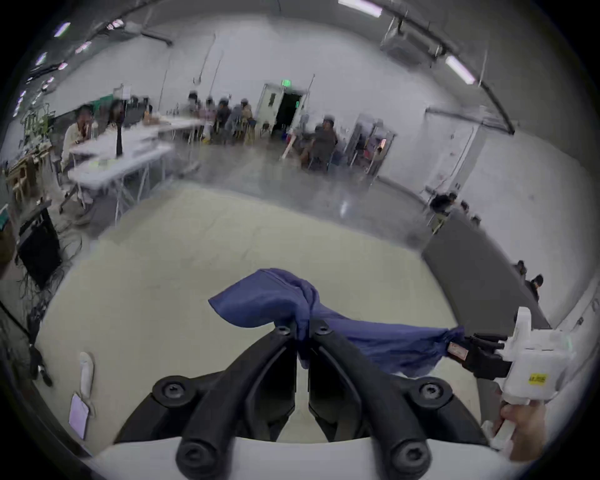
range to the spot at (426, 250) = 1203 mm
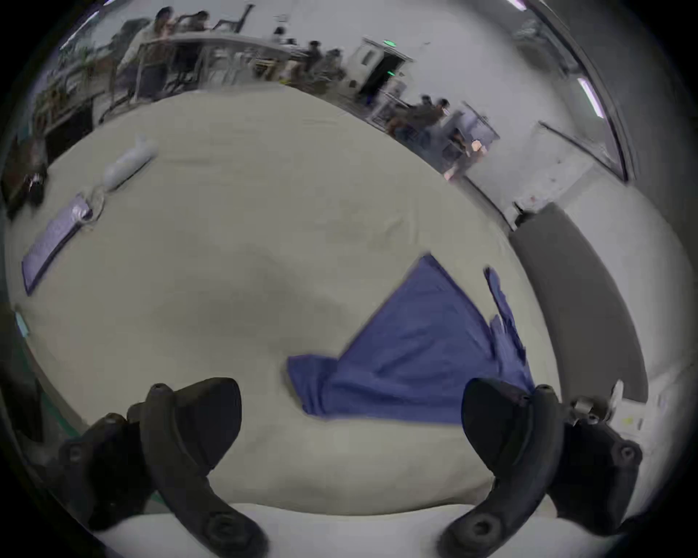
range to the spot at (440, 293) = 425 mm
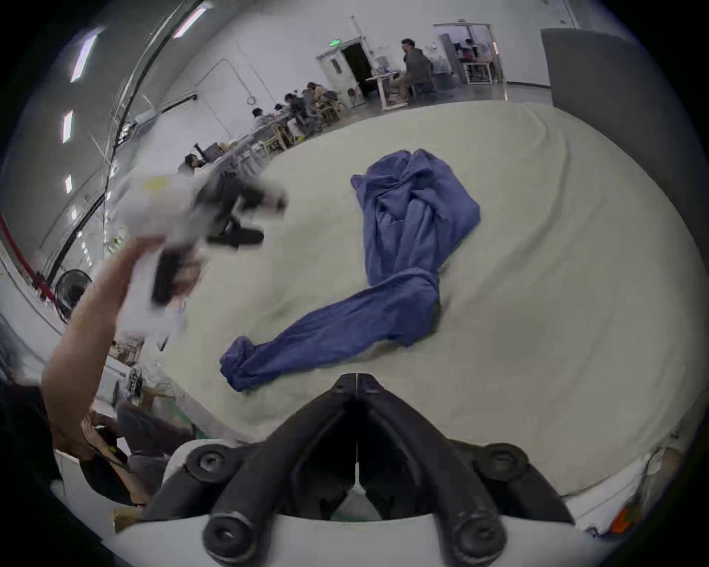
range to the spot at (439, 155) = 439 mm
